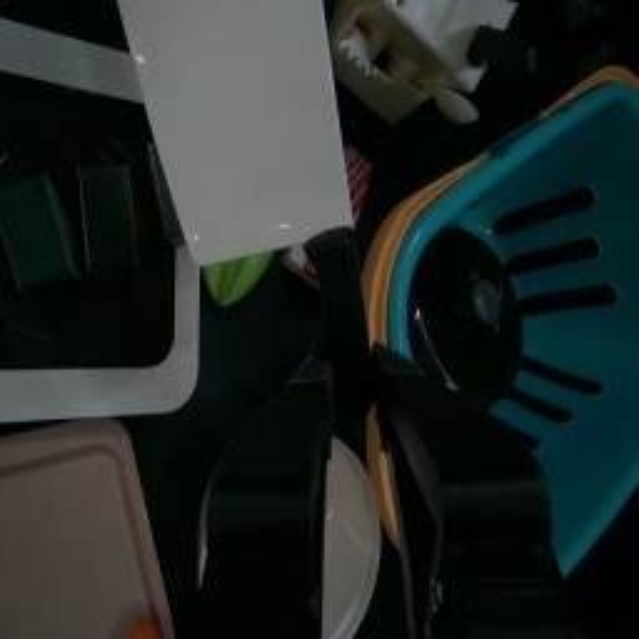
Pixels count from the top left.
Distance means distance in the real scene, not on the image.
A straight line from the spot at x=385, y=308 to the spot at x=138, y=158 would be 0.177 m long.
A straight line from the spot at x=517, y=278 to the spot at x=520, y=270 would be 0.006 m long.
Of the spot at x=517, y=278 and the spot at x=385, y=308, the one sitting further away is the spot at x=517, y=278.
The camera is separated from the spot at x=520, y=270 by 0.399 m.
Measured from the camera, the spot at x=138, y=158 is 0.252 m away.
